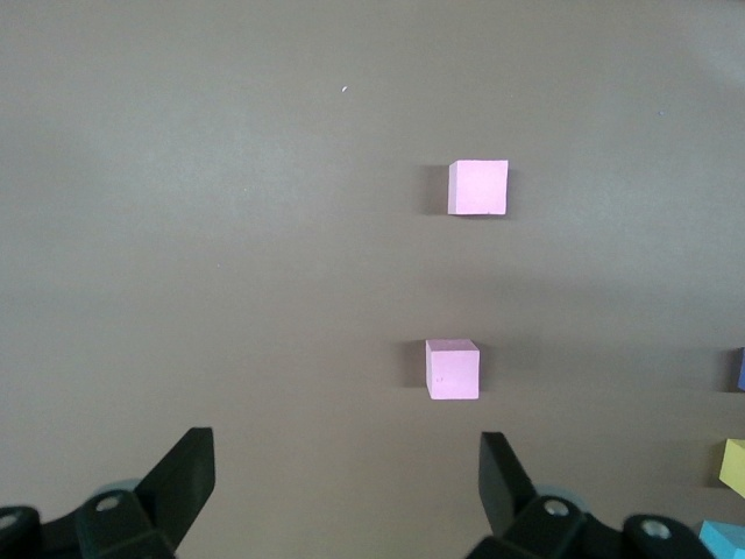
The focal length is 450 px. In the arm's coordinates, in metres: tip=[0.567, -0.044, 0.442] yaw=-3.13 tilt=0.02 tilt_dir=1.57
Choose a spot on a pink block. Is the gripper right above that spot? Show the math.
Pink block: pixel (451, 358)
Going straight down, the gripper lands at: (369, 295)
Gap right in the picture ~ 0.101 m
Gap up in the picture ~ -0.072 m
Picture right, in the arm's axes = (cos(yaw), sin(yaw)) = (cos(-3.13), sin(-3.13)) = (-1.000, -0.012)
Picture up, in the arm's axes = (-sin(yaw), cos(yaw)) = (0.012, -1.000)
Move = gap right * picture right + gap up * picture up = 0.101 * (-1.000, -0.012) + (-0.072) * (0.012, -1.000) = (-0.102, 0.071) m
New position = tip + move = (0.567, -0.044) + (-0.102, 0.071) = (0.465, 0.027) m
Distance to move = sqrt((-0.102)**2 + 0.071**2) = 0.124 m
Lined up (within 0.02 m)? 0.124 >= 0.02, so no
